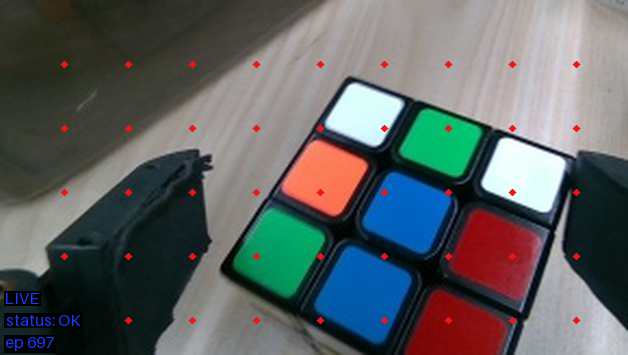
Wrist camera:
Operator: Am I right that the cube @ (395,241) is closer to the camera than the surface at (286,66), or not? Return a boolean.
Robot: True
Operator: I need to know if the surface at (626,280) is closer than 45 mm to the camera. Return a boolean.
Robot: False
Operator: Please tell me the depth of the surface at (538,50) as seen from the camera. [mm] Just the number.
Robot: 182
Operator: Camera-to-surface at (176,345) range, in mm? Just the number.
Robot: 146
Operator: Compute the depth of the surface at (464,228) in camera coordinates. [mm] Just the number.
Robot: 92
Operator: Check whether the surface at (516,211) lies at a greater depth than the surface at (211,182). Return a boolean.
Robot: False
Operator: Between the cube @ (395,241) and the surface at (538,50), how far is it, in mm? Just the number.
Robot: 134
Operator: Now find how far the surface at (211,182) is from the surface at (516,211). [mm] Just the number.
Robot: 113
